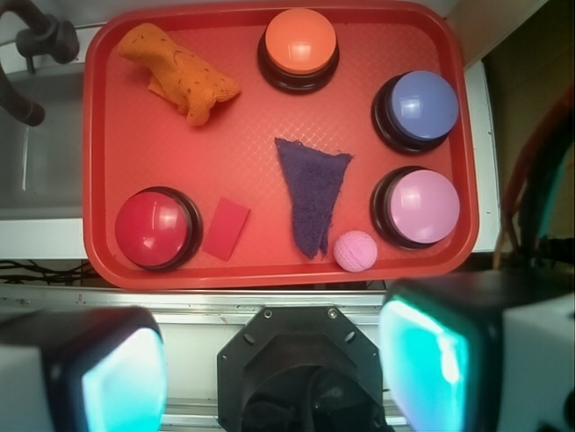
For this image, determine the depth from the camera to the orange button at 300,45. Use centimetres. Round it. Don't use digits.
twenty-nine centimetres
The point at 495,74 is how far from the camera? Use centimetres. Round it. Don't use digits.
thirty-two centimetres
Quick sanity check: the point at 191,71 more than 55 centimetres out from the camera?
no
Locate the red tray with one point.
243,162
